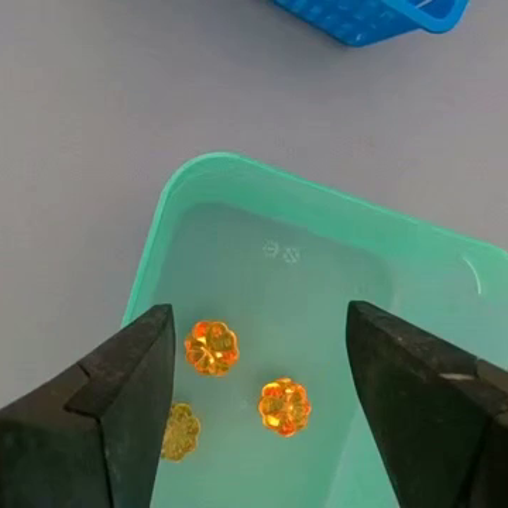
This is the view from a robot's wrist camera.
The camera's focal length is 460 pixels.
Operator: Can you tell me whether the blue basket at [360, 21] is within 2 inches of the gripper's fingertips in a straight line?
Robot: no
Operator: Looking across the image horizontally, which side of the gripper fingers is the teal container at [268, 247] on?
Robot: right
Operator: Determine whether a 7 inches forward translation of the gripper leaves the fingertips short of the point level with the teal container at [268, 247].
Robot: no
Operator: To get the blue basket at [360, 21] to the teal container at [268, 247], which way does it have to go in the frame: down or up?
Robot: down
